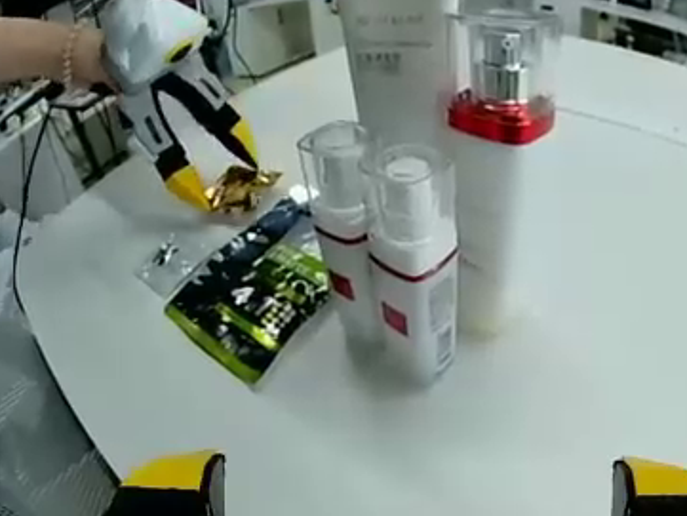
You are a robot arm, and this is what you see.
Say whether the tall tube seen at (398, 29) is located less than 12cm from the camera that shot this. Nope
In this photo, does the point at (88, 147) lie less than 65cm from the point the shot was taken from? Nope
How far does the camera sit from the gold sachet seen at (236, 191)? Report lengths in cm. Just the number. 35.0
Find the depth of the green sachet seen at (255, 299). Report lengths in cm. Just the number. 26.1
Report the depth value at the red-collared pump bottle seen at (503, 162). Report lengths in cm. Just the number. 14.2
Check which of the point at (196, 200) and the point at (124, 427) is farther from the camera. point at (196, 200)
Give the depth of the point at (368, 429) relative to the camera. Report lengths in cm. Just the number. 18.6
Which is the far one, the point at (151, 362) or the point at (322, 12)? point at (322, 12)
